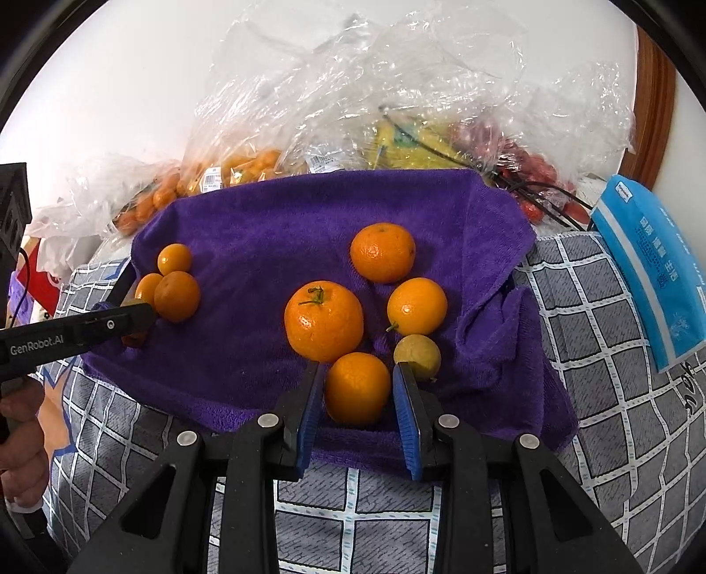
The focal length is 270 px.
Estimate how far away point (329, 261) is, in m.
0.198
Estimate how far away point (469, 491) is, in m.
0.049
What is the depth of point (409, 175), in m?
0.207
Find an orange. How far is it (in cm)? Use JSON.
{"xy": [322, 315], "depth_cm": 13.1}
